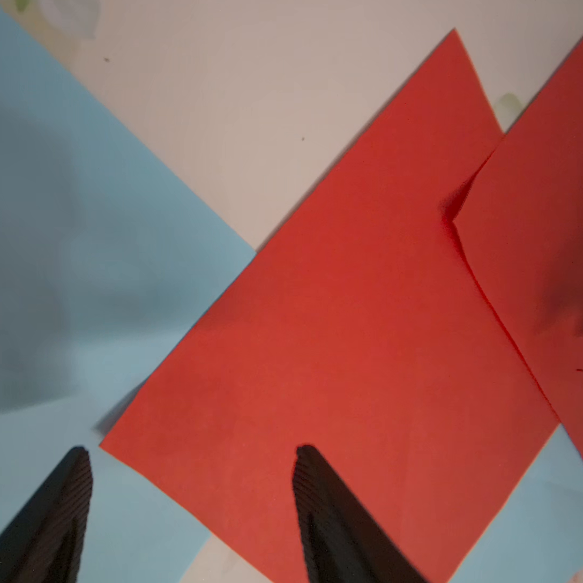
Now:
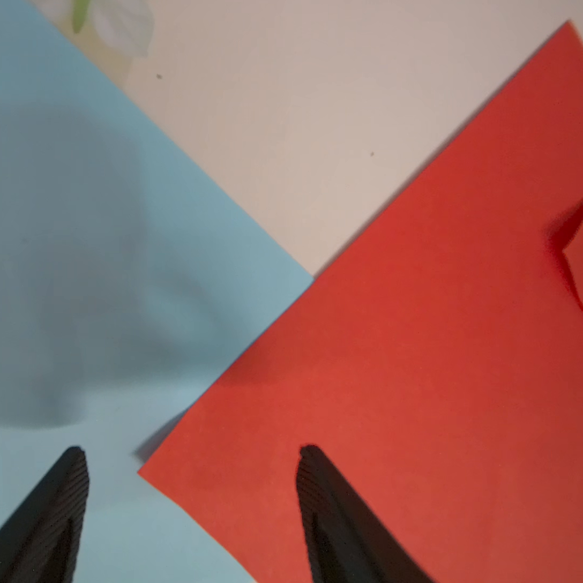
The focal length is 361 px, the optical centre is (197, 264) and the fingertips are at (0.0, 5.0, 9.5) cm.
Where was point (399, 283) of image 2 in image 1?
[328, 253]
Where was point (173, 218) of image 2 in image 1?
[123, 197]
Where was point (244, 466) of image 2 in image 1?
[199, 429]
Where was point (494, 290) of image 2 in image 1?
[403, 257]
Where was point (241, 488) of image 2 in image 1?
[198, 450]
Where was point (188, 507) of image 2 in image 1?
[149, 473]
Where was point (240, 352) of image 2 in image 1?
[193, 323]
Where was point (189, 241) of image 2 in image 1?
[140, 219]
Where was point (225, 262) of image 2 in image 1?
[174, 238]
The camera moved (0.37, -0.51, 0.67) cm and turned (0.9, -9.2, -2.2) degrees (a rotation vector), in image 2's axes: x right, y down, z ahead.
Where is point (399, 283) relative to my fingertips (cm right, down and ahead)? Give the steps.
In image 1: (328, 253)
Lens distortion: small, but non-square pixels can throw off triangulation
Depth by eye ≈ 11.8 cm
Right of the camera = (x - centre x) * depth / focal length = (399 - 197) * 11.8 / 361 = 6.6 cm
Down from the camera = (y - centre y) * depth / focal length = (283 - 264) * 11.8 / 361 = 0.6 cm
From the fingertips = (right, down, depth) - fingertips = (6.6, 0.6, 11.8) - (0.0, 5.0, 9.5) = (6.6, -4.4, 2.3) cm
Is that point where the fingertips would close? no
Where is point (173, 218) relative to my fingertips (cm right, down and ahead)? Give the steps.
In image 1: (123, 197)
Lens distortion: small, but non-square pixels can throw off triangulation
Depth by eye ≈ 10.5 cm
Right of the camera = (x - centre x) * depth / focal length = (173 - 197) * 10.5 / 361 = -0.7 cm
Down from the camera = (y - centre y) * depth / focal length = (218 - 264) * 10.5 / 361 = -1.3 cm
From the fingertips = (right, down, depth) - fingertips = (-0.7, -1.3, 10.5) - (0.0, 5.0, 9.5) = (-0.7, -6.3, 1.0) cm
Is that point where the fingertips would close? no
